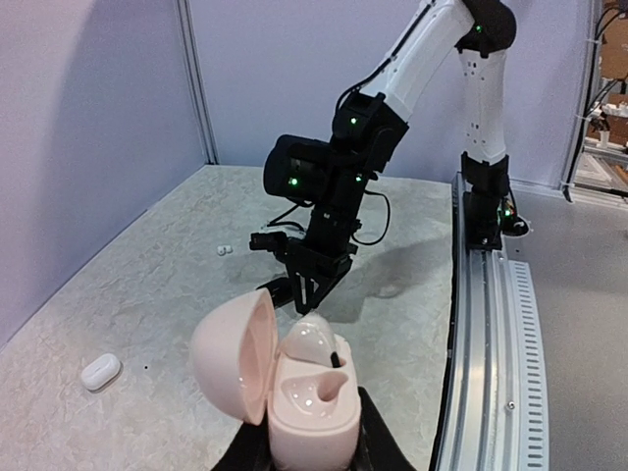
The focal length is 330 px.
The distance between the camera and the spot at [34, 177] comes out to 486mm.
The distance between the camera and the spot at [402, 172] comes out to 839mm.
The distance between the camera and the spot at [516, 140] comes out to 682mm.
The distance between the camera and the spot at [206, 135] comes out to 977mm.
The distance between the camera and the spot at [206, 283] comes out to 539mm.
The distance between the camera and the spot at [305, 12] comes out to 685mm.
